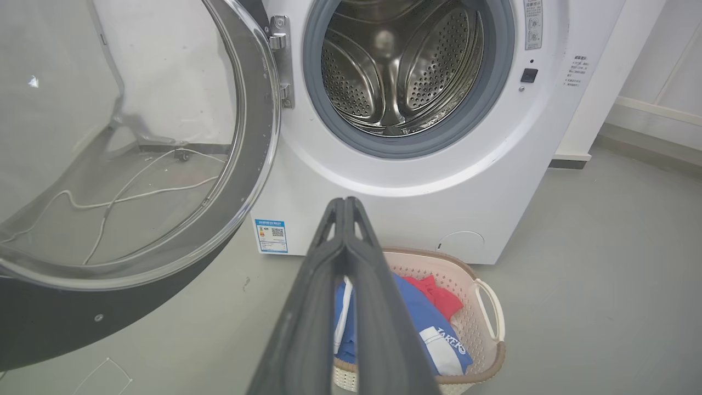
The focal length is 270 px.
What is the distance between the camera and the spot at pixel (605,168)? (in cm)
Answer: 120.1 cm
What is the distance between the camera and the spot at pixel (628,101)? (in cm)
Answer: 137.2 cm
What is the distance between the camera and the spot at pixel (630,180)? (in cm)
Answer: 111.7 cm
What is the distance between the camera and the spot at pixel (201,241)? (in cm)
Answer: 28.4 cm
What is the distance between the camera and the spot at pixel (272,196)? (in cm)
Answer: 57.9 cm
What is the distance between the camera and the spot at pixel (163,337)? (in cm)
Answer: 53.7 cm
